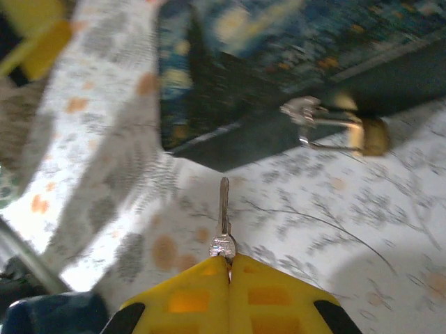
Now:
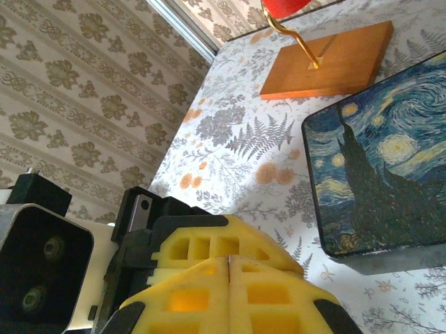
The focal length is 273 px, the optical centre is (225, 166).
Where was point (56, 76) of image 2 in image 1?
out of view
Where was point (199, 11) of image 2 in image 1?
out of view
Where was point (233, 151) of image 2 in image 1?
[115, 64]
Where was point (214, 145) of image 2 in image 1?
[97, 61]
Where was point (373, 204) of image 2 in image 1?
[205, 89]
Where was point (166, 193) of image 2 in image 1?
[52, 122]
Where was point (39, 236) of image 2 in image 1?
out of view
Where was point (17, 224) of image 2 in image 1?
moved
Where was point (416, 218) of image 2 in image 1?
[238, 97]
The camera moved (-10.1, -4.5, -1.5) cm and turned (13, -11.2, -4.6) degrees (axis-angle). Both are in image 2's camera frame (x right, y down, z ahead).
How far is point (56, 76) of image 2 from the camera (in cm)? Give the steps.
Match in image 1: out of view, so can't triangulate
Depth ~ 62.2 cm
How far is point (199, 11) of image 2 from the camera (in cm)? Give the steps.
Match in image 1: out of view, so can't triangulate
Depth ~ 75.4 cm
